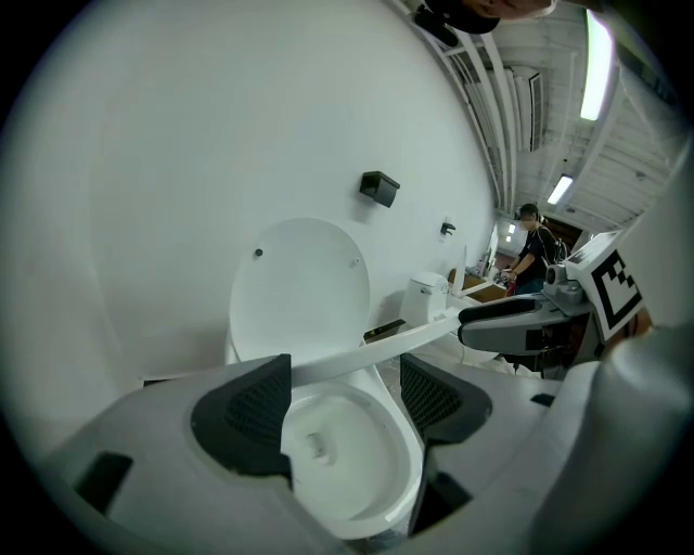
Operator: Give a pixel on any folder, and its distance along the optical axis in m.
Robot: No folder in view, so I can't say.
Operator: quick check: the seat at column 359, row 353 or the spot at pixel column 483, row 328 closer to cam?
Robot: The seat at column 359, row 353 is nearer.
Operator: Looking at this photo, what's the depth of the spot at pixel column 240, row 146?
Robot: 0.386 m or so.
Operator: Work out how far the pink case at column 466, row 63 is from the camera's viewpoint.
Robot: There isn't a pink case in this view.
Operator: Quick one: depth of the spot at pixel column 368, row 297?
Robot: Roughly 0.476 m from the viewpoint.
